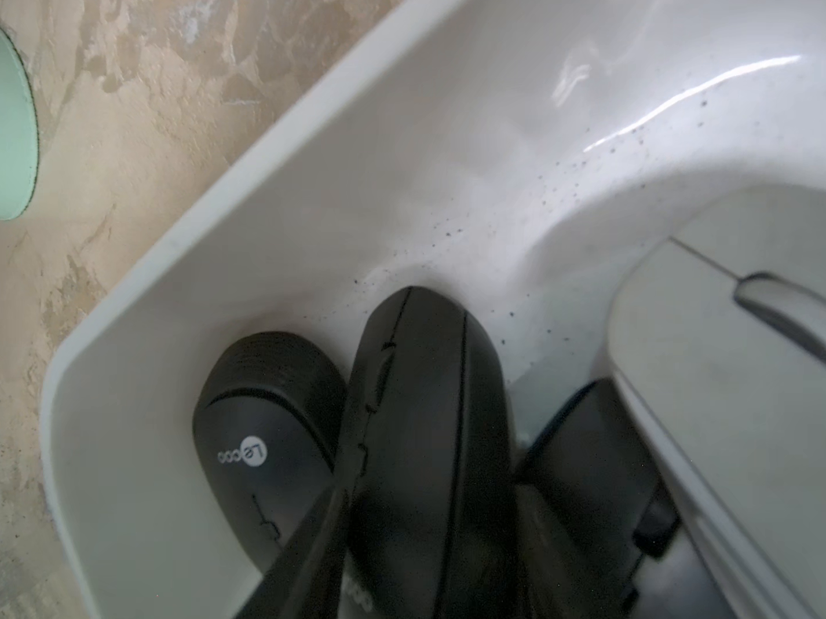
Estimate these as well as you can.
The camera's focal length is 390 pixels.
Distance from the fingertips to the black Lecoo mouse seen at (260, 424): 55 mm.
